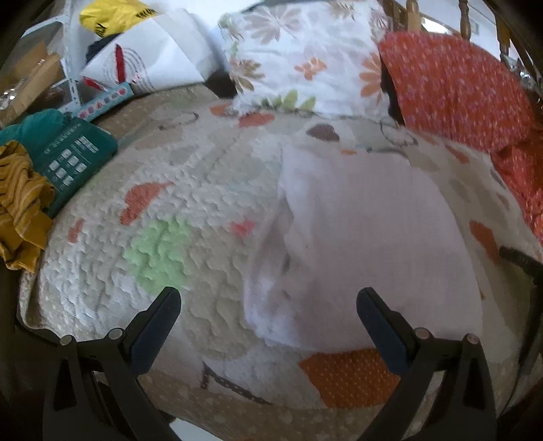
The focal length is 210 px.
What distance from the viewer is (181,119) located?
456 millimetres

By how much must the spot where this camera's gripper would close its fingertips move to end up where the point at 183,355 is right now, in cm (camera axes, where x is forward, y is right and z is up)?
(1.0, -7.2, -7.4)

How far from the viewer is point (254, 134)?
38.6 cm

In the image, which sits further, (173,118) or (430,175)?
(173,118)

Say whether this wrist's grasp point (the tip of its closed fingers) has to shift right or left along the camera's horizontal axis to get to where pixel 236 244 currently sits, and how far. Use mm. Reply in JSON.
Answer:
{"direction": "left", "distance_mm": 32}

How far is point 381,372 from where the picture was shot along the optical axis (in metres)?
0.120

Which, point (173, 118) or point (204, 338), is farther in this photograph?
point (173, 118)

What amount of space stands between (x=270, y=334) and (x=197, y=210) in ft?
0.581

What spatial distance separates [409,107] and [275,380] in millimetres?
709

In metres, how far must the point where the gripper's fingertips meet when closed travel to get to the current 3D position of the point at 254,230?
0.095

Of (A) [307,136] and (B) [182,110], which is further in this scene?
(B) [182,110]

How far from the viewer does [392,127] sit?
420 mm

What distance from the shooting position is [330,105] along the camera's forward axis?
42.5cm

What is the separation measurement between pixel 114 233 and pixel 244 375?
223 mm

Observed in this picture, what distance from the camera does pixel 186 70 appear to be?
1.601 feet

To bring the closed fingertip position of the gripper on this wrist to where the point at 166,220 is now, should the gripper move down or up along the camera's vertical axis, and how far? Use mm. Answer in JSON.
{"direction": "up", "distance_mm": 43}

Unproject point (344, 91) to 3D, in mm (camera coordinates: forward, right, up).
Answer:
(396, 179, 322)

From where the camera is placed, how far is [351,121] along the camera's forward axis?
427 millimetres

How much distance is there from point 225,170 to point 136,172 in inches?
6.56

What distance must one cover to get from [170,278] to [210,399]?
0.118m

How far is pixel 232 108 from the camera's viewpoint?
0.452m

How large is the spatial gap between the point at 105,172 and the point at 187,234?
0.276 m

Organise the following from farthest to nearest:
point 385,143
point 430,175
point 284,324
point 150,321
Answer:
1. point 385,143
2. point 430,175
3. point 284,324
4. point 150,321

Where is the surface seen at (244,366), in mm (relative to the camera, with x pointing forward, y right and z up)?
(137, -20, -110)

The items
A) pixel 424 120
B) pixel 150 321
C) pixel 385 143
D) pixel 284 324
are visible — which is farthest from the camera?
pixel 424 120

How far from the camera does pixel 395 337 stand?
0.062 m

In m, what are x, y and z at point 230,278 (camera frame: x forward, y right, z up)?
(0.181, -0.034, -0.046)
